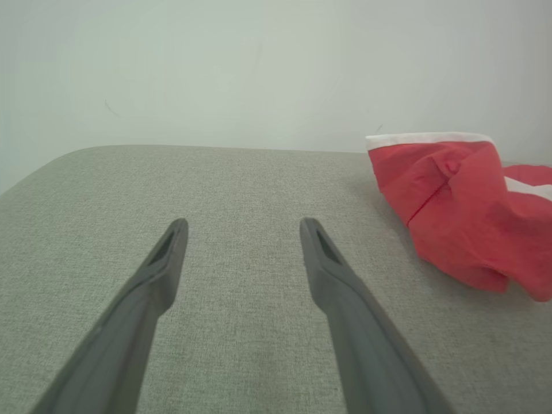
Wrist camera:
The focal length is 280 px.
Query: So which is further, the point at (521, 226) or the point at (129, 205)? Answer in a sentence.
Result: Out of the point at (521, 226) and the point at (129, 205), the one further from the camera is the point at (129, 205).
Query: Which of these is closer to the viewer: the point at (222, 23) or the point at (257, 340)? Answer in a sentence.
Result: Depth-wise, of the point at (222, 23) and the point at (257, 340), the nearer is the point at (257, 340).
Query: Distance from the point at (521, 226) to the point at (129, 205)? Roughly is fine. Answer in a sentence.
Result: Going straight from the point at (129, 205) to the point at (521, 226) covers 33 centimetres.
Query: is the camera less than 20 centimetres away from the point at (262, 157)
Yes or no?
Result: No
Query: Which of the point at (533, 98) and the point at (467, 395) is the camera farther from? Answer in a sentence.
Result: Comparing how far the point at (533, 98) and the point at (467, 395) are from the camera, the farther is the point at (533, 98).
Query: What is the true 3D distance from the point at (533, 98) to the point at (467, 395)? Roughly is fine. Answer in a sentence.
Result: Going straight from the point at (533, 98) to the point at (467, 395) covers 71 centimetres.
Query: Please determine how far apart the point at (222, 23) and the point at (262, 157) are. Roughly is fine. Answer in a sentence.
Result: The segment joining the point at (222, 23) and the point at (262, 157) has a length of 30 centimetres.
